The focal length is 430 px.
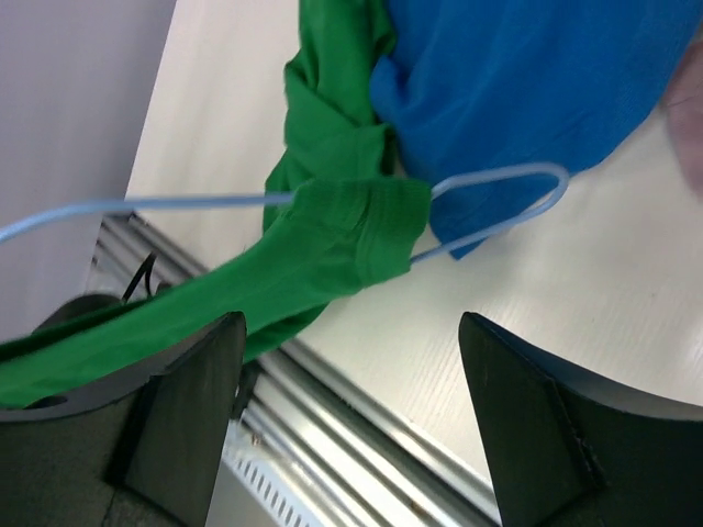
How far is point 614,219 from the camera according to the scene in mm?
251

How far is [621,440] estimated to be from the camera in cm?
6.0

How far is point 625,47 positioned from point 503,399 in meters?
0.193

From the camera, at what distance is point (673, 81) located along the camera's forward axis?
23.1cm

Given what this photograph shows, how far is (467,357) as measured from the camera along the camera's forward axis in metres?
0.142

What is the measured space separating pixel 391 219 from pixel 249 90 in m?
0.364

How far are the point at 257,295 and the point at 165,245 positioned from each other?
40.9cm

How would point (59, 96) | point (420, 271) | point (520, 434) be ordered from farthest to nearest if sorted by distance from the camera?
point (59, 96) → point (420, 271) → point (520, 434)

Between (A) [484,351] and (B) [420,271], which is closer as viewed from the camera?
(A) [484,351]

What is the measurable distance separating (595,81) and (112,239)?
0.640 m

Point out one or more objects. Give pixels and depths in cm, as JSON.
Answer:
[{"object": "green strap", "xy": [330, 247], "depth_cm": 17.4}]

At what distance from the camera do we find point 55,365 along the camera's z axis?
0.681ft

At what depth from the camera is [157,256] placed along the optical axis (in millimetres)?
551

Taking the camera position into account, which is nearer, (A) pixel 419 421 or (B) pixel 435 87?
(B) pixel 435 87

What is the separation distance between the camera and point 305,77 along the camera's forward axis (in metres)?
0.368

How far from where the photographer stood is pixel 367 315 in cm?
35.4

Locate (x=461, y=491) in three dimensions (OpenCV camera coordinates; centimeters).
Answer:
(7.4, 15.6, 29.9)

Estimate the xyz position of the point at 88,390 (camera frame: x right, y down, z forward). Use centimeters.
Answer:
(-5.2, 2.4, 8.3)
